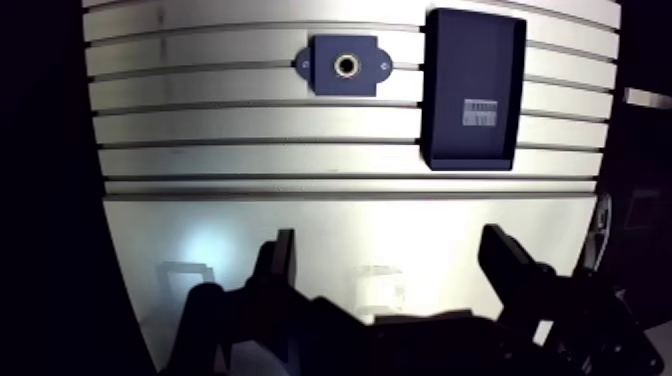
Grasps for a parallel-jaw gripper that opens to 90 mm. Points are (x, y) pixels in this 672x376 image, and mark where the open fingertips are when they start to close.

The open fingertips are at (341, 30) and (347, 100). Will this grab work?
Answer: Yes

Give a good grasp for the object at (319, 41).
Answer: [[344, 29], [344, 101]]

